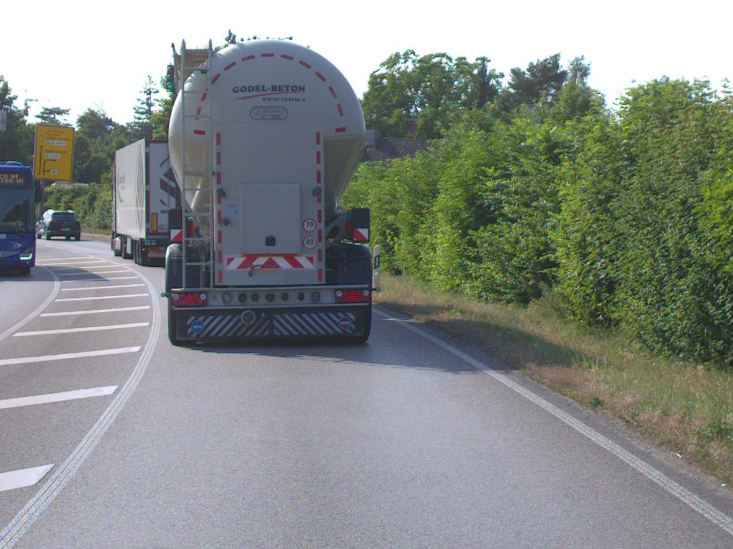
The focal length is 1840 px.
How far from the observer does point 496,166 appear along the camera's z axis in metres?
35.3

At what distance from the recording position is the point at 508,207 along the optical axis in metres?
34.4

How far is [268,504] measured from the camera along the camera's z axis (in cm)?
1006

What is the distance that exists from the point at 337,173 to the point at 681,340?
4.59 meters

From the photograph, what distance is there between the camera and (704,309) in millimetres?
19767

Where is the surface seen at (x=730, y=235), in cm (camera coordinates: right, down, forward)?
(371, -39, 1870)

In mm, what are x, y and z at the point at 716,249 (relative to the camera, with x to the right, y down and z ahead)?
(3729, -268, 19520)

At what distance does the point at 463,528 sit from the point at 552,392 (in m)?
7.37

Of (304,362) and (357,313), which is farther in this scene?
(357,313)

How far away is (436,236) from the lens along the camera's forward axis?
1657 inches

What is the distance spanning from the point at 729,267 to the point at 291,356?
503cm

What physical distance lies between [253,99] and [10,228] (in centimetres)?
2910

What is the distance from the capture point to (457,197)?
41.7m

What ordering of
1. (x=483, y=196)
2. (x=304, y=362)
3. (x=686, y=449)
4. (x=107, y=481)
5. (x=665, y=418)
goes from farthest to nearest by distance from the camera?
1. (x=483, y=196)
2. (x=304, y=362)
3. (x=665, y=418)
4. (x=686, y=449)
5. (x=107, y=481)

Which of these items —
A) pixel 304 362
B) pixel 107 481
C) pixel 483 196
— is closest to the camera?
pixel 107 481

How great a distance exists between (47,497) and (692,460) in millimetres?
4211

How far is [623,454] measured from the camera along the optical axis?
12.4m

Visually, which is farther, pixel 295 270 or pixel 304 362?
pixel 295 270

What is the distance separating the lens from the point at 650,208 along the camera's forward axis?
2272 centimetres

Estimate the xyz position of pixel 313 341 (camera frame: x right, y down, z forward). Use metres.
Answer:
(-0.67, 0.85, 23.44)

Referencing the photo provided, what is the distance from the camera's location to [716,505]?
1014cm

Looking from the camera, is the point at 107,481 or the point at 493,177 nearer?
the point at 107,481

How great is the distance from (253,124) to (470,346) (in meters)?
3.76
